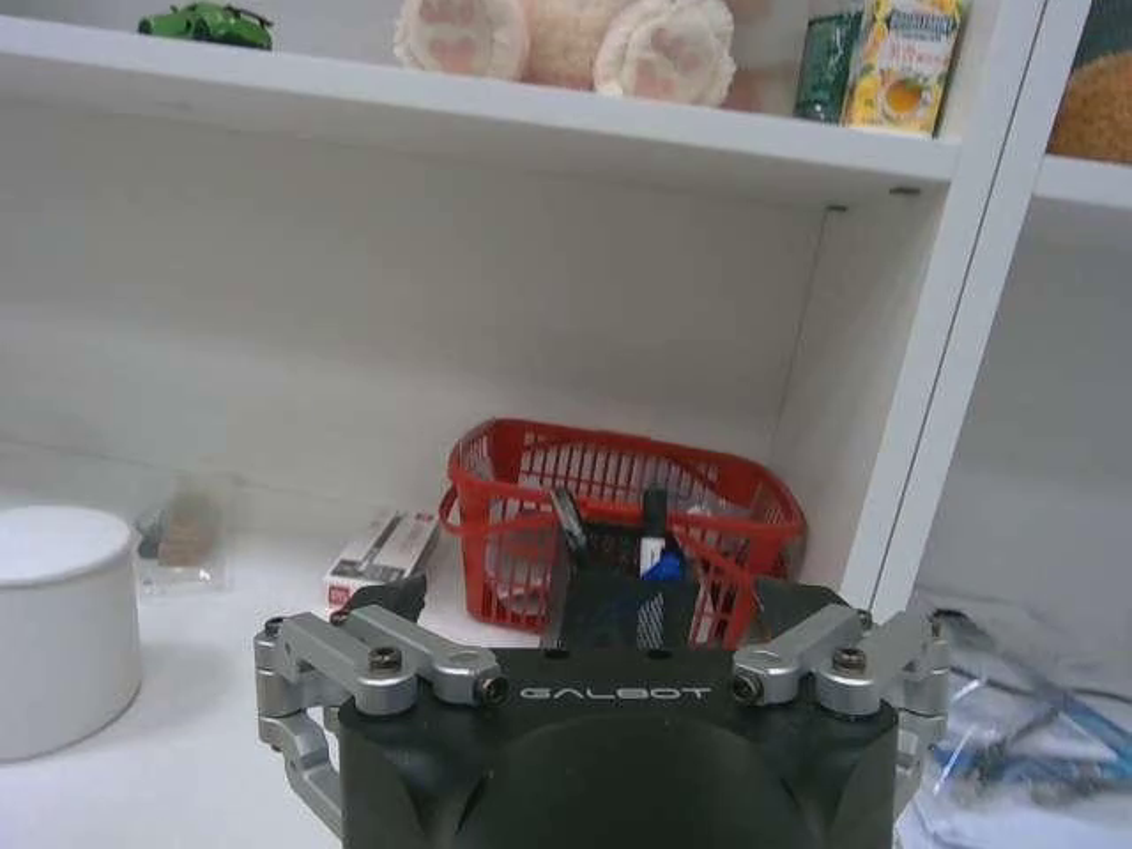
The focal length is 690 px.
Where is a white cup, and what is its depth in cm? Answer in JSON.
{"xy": [66, 609], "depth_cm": 32.1}
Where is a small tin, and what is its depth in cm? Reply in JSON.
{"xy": [902, 62], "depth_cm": 34.3}
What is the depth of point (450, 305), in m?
0.613
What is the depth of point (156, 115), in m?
0.578
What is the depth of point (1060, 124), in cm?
34.2
